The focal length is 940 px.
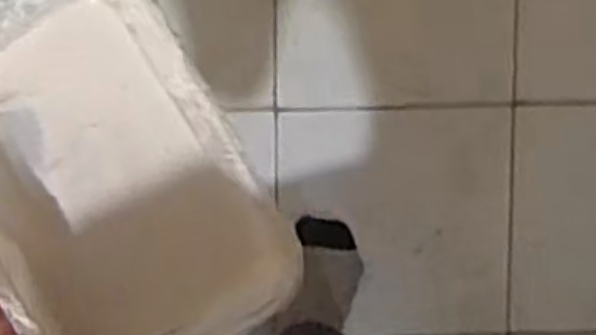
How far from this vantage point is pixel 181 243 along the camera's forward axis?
0.419 metres

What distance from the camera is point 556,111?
4.103ft

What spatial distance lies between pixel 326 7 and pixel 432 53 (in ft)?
0.492

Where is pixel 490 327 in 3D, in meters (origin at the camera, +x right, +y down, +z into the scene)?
(0.251, 0.211, 1.283)

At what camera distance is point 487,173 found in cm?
125.7

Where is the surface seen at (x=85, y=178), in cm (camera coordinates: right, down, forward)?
(-9.7, 0.5, 42.0)

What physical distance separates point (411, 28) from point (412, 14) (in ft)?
0.058

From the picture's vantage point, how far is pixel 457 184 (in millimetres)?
1257

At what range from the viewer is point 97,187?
42.0 centimetres

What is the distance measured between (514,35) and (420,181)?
0.221 meters

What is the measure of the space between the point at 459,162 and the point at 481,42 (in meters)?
0.158

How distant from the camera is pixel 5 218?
1.368ft

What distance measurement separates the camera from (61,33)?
0.413 m

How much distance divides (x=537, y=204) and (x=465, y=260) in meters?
0.119

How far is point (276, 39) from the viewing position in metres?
1.175

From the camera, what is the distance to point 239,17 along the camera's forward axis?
1.153 metres

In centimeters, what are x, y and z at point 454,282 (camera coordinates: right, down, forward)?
(20.3, 15.1, 127.1)
